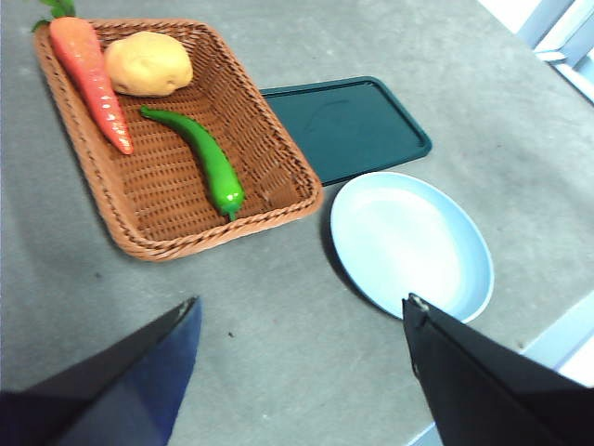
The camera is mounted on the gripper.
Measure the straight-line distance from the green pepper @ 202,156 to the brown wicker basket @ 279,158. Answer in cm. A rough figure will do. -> About 8cm
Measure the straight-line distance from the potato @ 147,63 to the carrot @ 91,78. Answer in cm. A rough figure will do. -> About 6cm
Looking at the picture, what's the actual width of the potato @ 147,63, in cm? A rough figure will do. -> About 9cm
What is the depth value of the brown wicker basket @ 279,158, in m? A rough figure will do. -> About 0.44m
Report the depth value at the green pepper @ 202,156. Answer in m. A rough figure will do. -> About 0.42m
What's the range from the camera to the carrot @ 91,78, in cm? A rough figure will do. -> About 40cm
